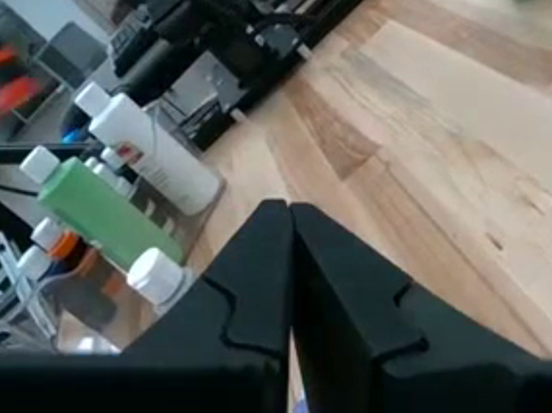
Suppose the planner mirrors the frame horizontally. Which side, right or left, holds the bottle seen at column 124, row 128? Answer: Right.
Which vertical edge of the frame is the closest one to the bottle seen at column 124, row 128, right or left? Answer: Left.
